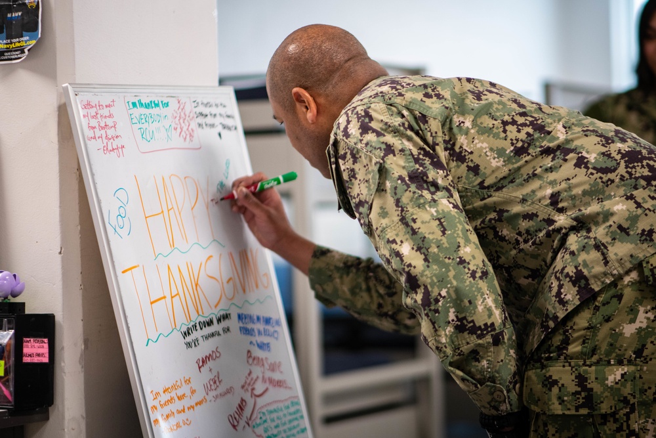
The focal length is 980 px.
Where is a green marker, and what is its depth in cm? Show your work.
Location: (266, 184)
Opposite edges: (218, 199), (296, 175)
Apparent size = √((296 − 218)² + (199 − 175)²) = 82 px
True size ≈ 12.0 cm
Depth = focal length × true size ÷ apparent size = 980 × 12.0 ÷ 82 = 143.4 cm
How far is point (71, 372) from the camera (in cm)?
130.9
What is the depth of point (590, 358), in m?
1.157
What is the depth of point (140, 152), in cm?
133.7
